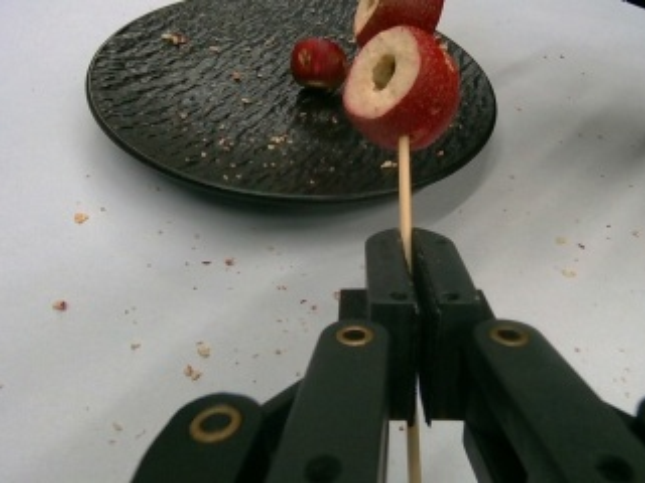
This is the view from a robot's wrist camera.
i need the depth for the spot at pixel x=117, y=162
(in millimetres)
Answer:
About 211 millimetres
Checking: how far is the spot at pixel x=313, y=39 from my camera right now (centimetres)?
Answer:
About 22.8 centimetres
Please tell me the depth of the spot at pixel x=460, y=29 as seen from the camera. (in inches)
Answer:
About 13.5 inches
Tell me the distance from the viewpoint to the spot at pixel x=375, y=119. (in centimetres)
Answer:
About 10.5 centimetres
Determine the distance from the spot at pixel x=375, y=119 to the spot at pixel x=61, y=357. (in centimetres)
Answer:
About 12.5 centimetres
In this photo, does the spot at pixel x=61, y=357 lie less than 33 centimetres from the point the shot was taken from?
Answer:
Yes
